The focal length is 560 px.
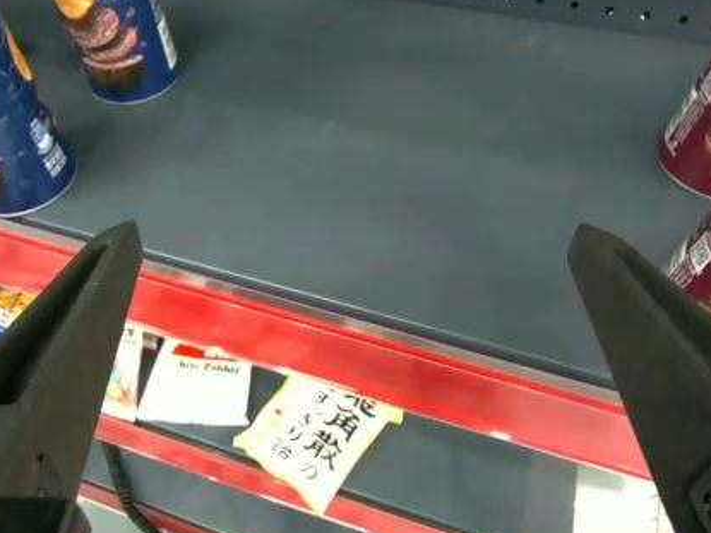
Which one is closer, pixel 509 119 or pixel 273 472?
pixel 509 119

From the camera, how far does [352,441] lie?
2.090 feet

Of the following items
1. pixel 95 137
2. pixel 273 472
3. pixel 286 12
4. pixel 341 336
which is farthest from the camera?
pixel 273 472

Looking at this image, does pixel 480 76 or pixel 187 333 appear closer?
pixel 187 333

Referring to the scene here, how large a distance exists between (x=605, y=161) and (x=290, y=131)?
194 millimetres

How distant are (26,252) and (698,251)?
1.109ft

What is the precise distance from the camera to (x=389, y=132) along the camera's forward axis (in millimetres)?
362

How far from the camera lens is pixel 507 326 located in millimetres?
278

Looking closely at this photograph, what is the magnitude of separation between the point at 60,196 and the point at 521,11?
363mm

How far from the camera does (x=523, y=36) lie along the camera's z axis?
432 mm

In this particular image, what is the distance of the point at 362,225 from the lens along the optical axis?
0.314 meters

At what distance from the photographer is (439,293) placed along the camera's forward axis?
28.8cm

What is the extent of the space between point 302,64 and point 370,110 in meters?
0.071

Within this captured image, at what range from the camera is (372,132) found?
36.1 cm

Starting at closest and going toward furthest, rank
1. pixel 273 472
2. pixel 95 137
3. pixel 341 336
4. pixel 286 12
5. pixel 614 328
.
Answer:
pixel 614 328, pixel 341 336, pixel 95 137, pixel 286 12, pixel 273 472

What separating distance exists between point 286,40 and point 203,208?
17.6 centimetres

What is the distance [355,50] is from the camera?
41.6cm

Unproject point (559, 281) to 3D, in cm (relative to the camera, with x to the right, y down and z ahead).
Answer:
(10.2, 0.8, 29.6)

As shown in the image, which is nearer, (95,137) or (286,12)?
(95,137)

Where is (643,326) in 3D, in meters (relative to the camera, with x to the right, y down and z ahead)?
(0.049, 0.010, 0.102)

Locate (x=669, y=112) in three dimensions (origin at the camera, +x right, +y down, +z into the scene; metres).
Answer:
(0.202, -0.100, 0.382)

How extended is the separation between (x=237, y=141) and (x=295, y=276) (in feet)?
0.377

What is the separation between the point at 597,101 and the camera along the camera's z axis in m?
0.387
